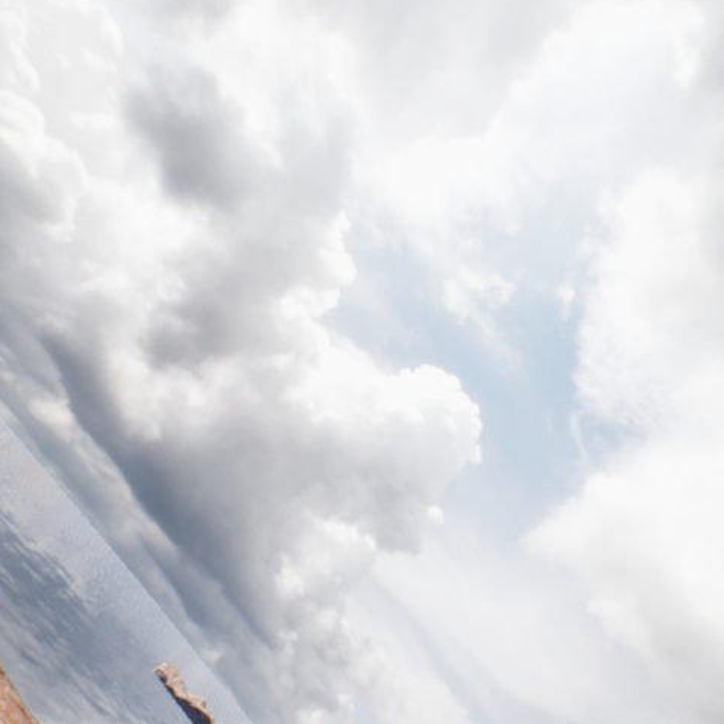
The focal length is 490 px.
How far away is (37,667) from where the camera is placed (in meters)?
76.3

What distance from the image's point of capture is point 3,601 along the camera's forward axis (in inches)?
3308

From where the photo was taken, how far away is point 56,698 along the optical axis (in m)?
74.1

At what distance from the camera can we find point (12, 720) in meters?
33.7

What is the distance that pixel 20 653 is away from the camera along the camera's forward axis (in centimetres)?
7451

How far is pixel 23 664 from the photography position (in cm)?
7275

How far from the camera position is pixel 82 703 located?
269 ft
